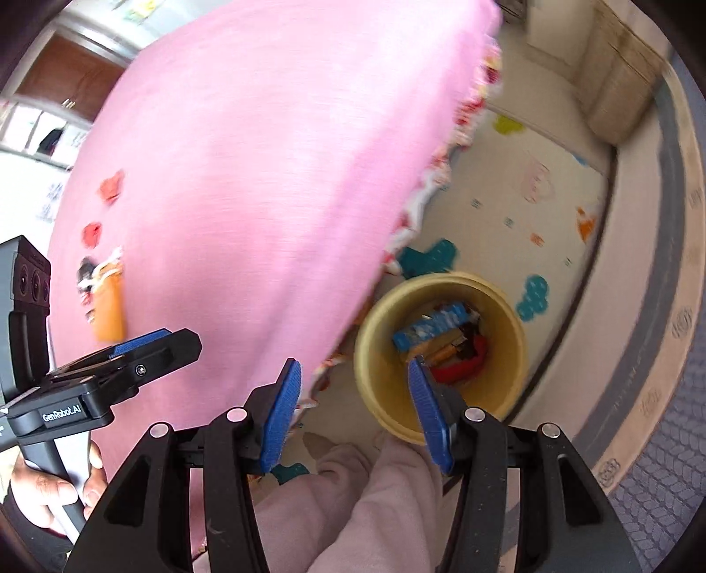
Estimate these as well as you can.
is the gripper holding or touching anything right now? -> Nothing, jaws are open
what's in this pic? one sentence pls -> A wide-angle view from a hand-held gripper over a yellow bin with a few items in it, next to a surface covered with a pink cloth.
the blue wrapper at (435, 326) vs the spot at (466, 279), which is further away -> The blue wrapper at (435, 326).
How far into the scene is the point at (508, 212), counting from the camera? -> 60.6 cm.
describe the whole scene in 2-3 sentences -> A black gripper with blue finger pads points down toward a round yellow bin containing a blue packet, something red and other small items. A pink cloth with a patterned edge covers the surface on the left, with an orange item and a few small red things on it. The pale floor has colorful printed shapes, and a person's legs and hand show at the bottom and left.
